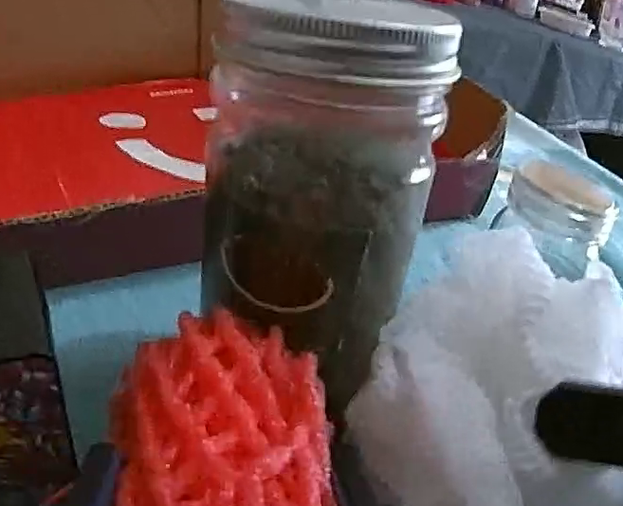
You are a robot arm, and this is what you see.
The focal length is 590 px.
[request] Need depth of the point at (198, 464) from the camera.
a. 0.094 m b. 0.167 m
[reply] a.
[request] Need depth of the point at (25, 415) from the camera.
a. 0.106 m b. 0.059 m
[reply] a.
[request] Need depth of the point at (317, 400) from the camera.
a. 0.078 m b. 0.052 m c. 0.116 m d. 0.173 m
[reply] c.
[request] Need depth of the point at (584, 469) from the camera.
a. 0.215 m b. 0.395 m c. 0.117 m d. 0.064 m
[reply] c.
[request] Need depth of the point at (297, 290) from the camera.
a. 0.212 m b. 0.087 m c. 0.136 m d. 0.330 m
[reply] c.
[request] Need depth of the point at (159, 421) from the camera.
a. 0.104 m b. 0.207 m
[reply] a.
